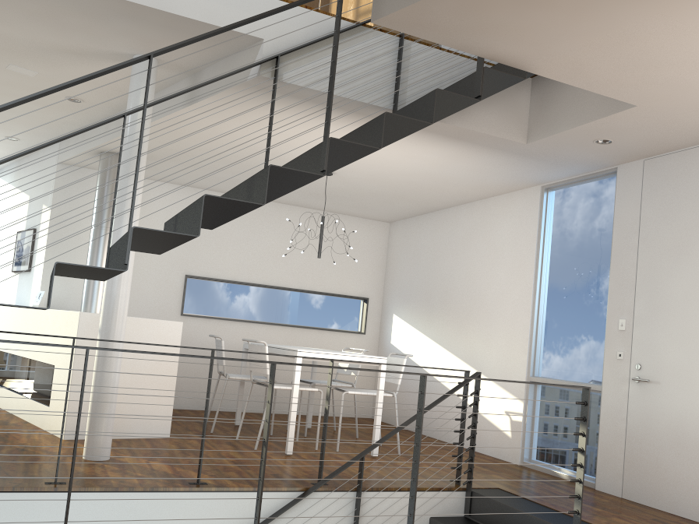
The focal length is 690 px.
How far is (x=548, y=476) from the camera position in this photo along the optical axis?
4822 mm

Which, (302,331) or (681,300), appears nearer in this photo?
(681,300)

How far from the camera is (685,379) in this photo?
157 inches

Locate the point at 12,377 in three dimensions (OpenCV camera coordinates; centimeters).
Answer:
(-273, 94, 561)

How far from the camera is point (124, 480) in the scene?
11.6 feet

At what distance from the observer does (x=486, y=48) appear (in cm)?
317

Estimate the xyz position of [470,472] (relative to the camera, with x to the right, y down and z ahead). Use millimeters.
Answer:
(732, 1275, 4129)

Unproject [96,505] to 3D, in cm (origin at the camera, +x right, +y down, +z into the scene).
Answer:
(-122, 118, 330)

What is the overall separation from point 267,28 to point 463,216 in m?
3.15

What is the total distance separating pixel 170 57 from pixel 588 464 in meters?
3.82

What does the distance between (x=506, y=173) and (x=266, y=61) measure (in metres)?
2.24

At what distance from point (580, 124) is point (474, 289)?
234 centimetres

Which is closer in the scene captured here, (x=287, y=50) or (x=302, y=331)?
(x=287, y=50)

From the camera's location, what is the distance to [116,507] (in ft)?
11.0

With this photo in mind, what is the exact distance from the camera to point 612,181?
4.87m

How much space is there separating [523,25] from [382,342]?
16.6 feet

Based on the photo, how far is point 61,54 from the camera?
14.2 ft

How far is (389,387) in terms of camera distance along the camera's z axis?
7312 millimetres

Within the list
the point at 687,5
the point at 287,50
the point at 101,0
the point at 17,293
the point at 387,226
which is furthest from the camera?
the point at 387,226

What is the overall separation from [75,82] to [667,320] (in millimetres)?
3499

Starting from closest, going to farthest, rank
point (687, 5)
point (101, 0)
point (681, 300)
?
point (687, 5) → point (101, 0) → point (681, 300)

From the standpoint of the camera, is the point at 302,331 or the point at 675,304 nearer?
the point at 675,304

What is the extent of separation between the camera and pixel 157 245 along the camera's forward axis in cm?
310
